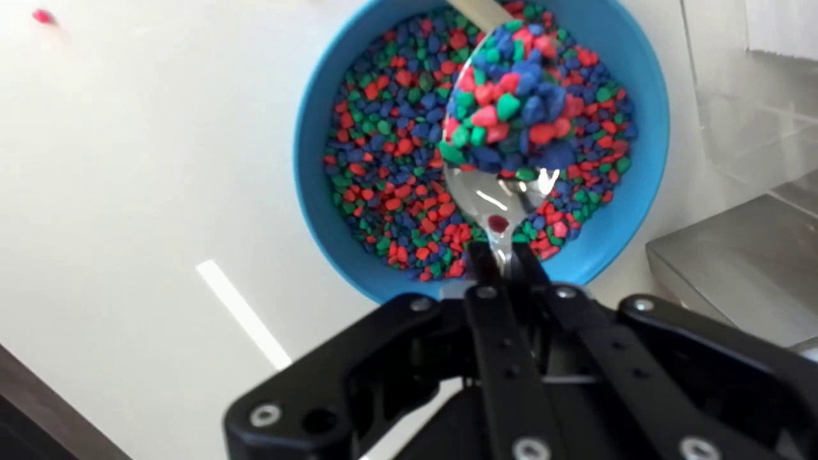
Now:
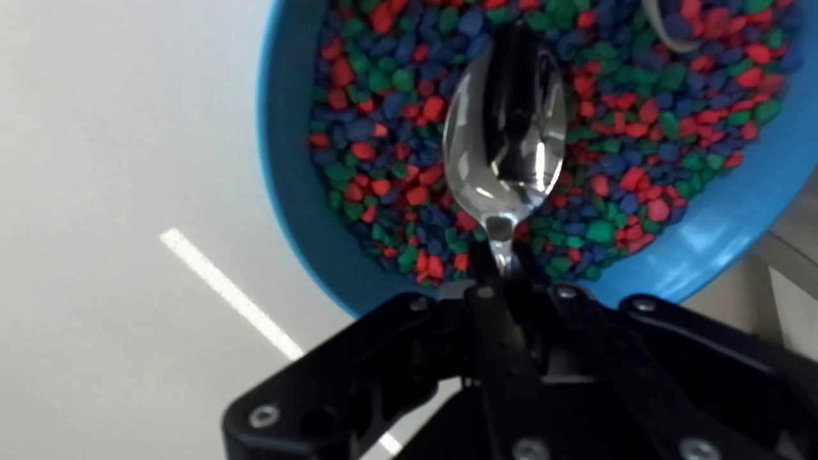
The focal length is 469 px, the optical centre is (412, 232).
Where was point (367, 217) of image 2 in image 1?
[357, 213]
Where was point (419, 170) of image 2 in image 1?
[395, 186]
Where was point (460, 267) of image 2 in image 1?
[420, 257]
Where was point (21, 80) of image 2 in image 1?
[155, 113]
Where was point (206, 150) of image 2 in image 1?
[259, 166]
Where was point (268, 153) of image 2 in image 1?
[298, 160]
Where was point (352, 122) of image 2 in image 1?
[350, 150]
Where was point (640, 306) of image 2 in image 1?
on the gripper
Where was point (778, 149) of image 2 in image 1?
[631, 190]
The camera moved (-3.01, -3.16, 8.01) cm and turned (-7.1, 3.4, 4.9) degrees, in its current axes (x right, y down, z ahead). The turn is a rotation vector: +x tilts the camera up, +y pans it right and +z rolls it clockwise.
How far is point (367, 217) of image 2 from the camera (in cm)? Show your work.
Same point in image 1: (357, 213)
Lens distortion: small
With the camera's turn undone = (357, 213) rotated by (7.1, -3.4, -4.9) degrees = (324, 160)
Disparity in y = 160 - 217 = -57 px
Pixels from centre = 160 - 232 = -72 px
Depth = (focal length * move down - pixels from centre * move ahead) / disparity = (469 * (-3.16) - (-72) * 8.01) / (-57) = (-1482.04 - (-576.72)) / (-57) = -905.32 / (-57) = 15.9 cm
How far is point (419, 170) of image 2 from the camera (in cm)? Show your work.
Same point in image 1: (395, 186)
Lens distortion: small
With the camera's turn undone = (395, 186) rotated by (7.1, -3.4, -4.9) degrees = (360, 129)
Disparity in x = 360 - 419 = -59 px
Pixels from centre = 360 - 412 = -52 px
Depth = (focal length * move right - pixels from centre * move ahead) / disparity = (469 * (-3.01) - (-52) * 8.01) / (-59) = (-1411.69 - (-416.52)) / (-59) = -995.17 / (-59) = 16.9 cm
